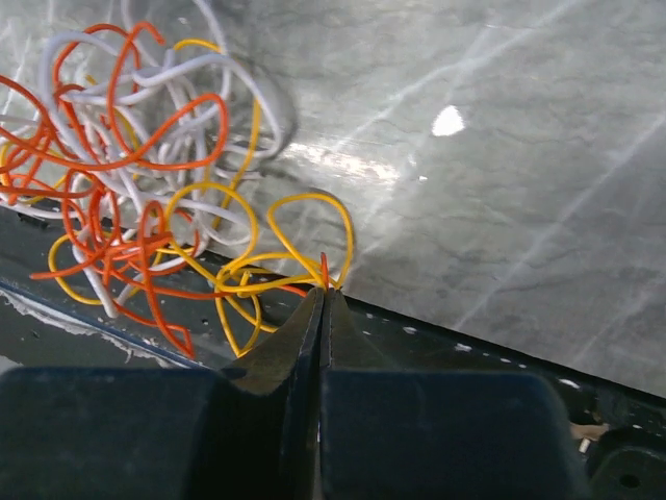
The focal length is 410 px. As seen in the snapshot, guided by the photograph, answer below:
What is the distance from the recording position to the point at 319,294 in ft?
0.45

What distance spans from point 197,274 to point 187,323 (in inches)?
1.14

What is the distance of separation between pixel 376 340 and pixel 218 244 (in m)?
0.08

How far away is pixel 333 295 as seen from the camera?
0.442ft

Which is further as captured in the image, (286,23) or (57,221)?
(57,221)

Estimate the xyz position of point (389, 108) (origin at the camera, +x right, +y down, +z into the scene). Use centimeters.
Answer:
(1.6, -4.6, 13.5)

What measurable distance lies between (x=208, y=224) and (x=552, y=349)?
141 millimetres

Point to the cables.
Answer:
(135, 188)

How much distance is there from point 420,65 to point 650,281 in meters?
0.10

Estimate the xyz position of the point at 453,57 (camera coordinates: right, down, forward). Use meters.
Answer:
(0.034, -0.058, 0.124)

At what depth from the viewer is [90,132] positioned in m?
0.15

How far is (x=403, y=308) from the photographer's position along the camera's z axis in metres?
0.16

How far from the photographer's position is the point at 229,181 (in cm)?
16.5

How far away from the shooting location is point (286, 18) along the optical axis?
0.14 m

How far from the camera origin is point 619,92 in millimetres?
113

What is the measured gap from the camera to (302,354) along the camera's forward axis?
0.282ft

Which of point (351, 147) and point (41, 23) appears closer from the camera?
point (351, 147)

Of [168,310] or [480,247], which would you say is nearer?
[480,247]
